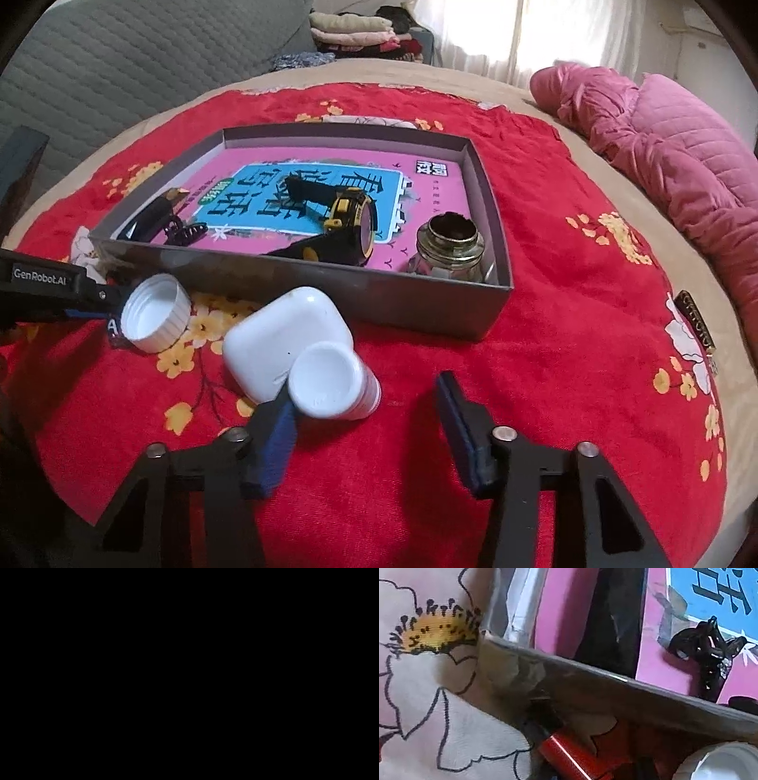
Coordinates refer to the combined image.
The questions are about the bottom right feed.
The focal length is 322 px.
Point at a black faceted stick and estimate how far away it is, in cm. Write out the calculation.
Position in the image: (617, 602)
Edge pixels: (594, 587), (644, 599)
Apparent span = √((644 - 594)² + (599 - 587)²) = 51 px
Real span ≈ 1.8 cm
Depth = focal length × real span / apparent span = 322 × 1.8 / 51 = 11.4 cm
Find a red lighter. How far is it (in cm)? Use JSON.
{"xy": [575, 769], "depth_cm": 9.8}
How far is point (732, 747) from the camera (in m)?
0.12
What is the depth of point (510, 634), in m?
0.11
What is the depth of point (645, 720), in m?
0.12
